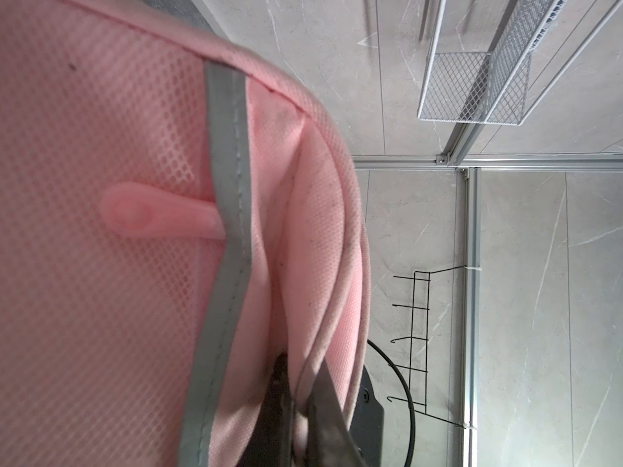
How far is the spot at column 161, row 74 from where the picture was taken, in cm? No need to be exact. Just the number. 5
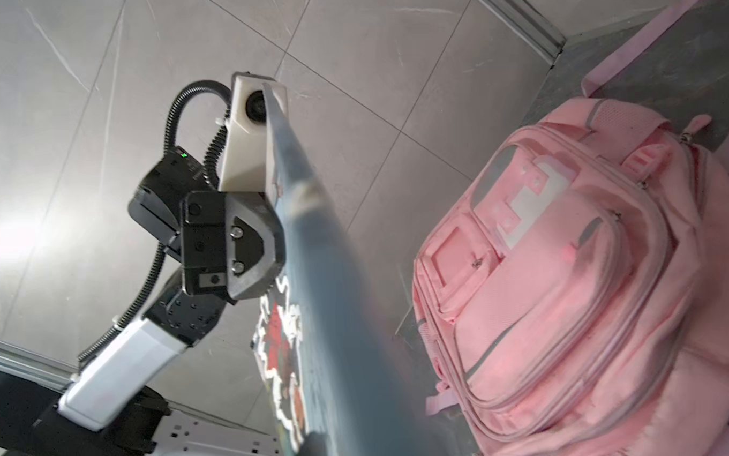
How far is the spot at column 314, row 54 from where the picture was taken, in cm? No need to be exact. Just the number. 68
